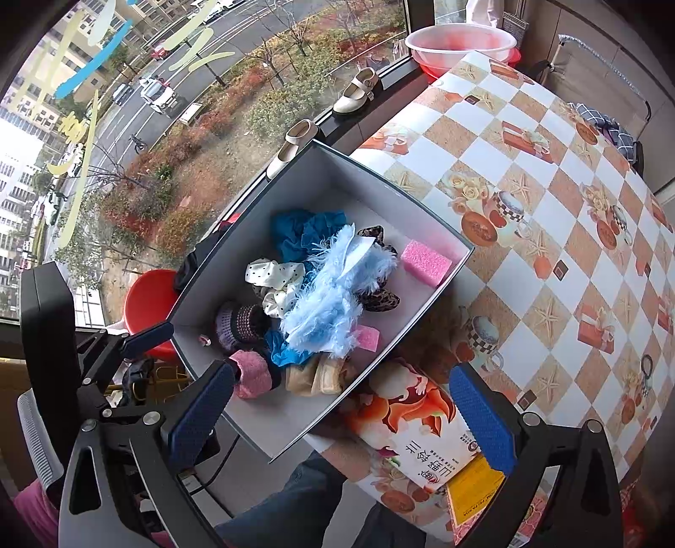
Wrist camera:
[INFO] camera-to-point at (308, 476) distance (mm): 435
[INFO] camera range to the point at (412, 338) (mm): 294
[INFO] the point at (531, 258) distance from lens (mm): 269
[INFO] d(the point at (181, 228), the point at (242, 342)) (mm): 1327
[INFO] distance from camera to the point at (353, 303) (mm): 233
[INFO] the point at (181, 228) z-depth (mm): 1275
